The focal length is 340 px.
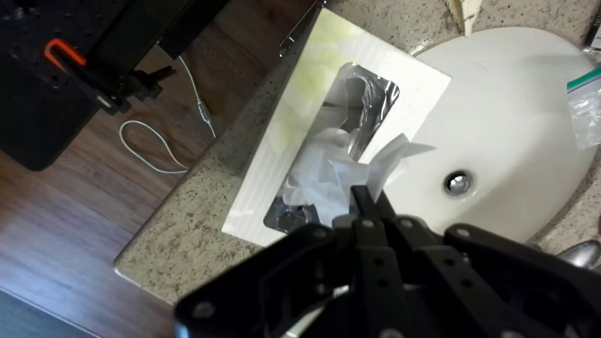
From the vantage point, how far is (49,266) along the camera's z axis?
61.31 inches

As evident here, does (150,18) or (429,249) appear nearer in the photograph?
(429,249)

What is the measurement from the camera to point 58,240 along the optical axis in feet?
4.900

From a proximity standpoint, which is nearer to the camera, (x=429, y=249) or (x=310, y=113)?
(x=429, y=249)

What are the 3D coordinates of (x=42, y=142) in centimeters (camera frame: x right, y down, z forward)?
(-35.4, -3.7, 46.9)

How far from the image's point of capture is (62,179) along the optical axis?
136.2 cm

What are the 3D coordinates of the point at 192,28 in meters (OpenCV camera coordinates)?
(-0.354, -0.449, 1.099)

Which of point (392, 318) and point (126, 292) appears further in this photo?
point (126, 292)

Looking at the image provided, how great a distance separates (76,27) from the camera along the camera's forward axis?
1.292 feet

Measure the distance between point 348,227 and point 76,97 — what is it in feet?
1.450

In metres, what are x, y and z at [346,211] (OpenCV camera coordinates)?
(0.022, 0.022, 0.178)

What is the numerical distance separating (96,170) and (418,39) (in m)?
1.360

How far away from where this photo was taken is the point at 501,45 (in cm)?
41.1

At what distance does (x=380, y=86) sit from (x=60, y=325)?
2.051 metres

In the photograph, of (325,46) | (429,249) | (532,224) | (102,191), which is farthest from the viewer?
(102,191)

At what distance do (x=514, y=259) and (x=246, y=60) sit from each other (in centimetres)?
119.4

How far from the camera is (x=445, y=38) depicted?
1.241ft

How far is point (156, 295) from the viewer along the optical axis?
0.535 metres

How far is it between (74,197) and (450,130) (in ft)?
4.770

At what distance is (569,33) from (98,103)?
531 mm

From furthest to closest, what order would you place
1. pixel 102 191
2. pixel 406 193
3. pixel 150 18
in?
pixel 102 191 > pixel 406 193 > pixel 150 18

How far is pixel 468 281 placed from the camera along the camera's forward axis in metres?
0.090

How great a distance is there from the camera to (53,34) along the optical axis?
39.5 centimetres
